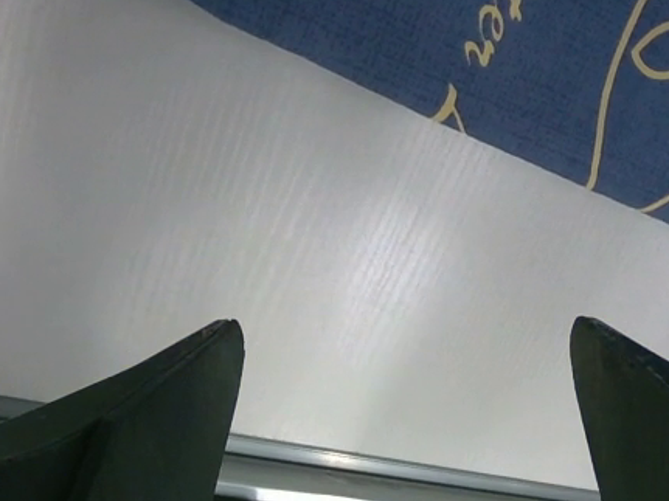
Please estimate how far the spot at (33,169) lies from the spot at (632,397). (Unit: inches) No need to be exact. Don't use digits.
Nine inches
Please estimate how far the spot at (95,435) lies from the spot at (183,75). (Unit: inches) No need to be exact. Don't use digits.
Seven inches
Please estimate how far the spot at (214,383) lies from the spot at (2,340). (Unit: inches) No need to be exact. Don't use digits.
Seven inches
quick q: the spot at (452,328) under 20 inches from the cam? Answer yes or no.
Yes
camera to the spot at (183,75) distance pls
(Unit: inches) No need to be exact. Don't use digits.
Nine inches
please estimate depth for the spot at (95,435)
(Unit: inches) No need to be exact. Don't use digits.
Three inches
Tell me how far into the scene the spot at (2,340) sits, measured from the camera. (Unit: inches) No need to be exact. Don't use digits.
Eleven inches
